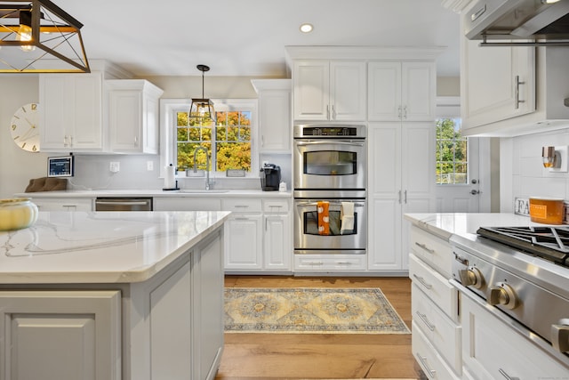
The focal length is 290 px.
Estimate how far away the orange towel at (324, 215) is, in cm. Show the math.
Edge pixels: (323, 200), (323, 235)
Physical size: about 37.7 cm
Size in the image = 235 - 200 = 35 px
Depth = focal length * physical size / size in the image = 290 * 37.7 / 35 = 312.4 cm
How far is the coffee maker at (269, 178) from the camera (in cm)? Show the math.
Edge pixels: (270, 163), (270, 191)
Physical size: about 34.0 cm
Size in the image = 191 - 163 = 28 px
Depth = focal length * physical size / size in the image = 290 * 34.0 / 28 = 352.1 cm
